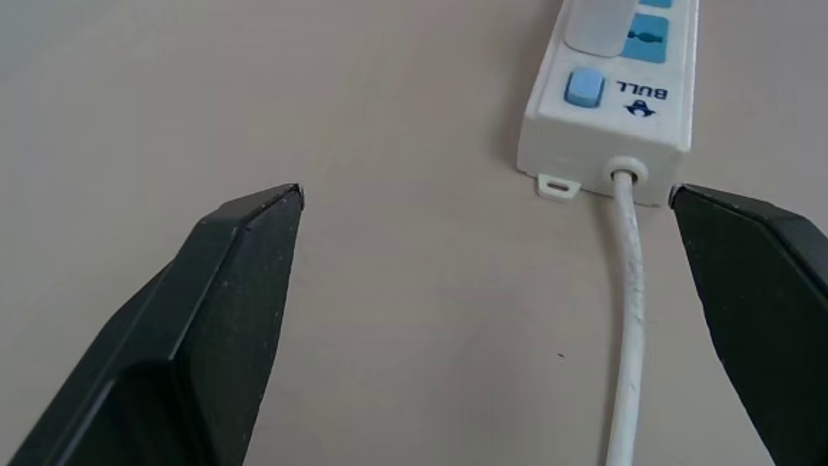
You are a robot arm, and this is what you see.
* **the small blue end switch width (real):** 1.2 cm
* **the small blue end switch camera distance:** 19.7 cm
